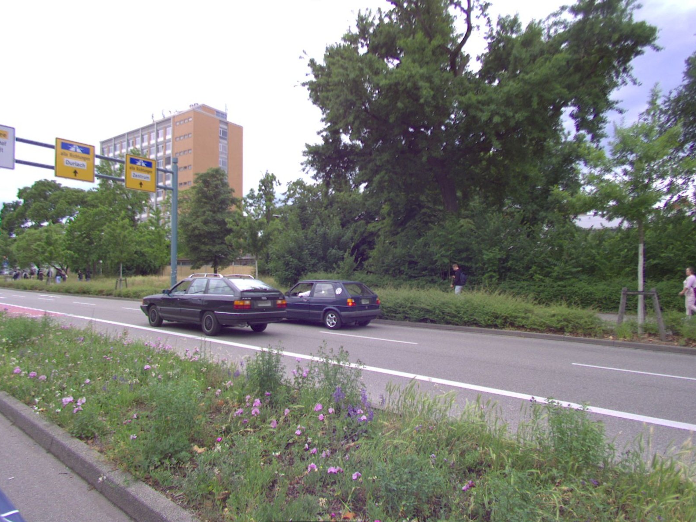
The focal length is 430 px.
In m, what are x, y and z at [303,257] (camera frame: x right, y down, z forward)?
(-3.11, -0.24, 29.81)

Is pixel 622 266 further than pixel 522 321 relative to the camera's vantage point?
Yes

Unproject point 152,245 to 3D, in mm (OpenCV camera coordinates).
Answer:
(-23740, -1852, 51296)

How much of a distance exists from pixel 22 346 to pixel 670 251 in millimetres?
18778

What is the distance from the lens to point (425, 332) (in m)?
12.1

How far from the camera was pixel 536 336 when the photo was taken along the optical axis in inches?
440

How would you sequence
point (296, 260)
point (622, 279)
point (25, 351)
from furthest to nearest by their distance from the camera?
point (296, 260) → point (622, 279) → point (25, 351)

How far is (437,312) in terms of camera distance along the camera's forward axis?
12985 millimetres

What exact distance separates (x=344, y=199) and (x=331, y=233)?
115 inches

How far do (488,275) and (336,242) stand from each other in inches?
714

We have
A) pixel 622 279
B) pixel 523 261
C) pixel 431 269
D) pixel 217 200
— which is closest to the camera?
pixel 622 279

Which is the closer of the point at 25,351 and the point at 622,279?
the point at 25,351

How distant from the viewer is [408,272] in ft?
70.0

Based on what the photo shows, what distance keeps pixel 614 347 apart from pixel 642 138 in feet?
14.7

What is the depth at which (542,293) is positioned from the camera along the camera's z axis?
682 inches

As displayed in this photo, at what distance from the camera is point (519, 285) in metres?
18.2

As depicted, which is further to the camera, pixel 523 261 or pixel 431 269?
pixel 431 269

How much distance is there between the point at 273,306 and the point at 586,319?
7.52m

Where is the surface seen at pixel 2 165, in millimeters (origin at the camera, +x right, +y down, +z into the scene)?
(-14193, -3791, 16891)

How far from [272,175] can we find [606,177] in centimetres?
3694

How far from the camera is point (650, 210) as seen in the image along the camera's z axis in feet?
33.7

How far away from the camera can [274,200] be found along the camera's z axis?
4452 centimetres

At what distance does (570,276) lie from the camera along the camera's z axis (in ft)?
56.3
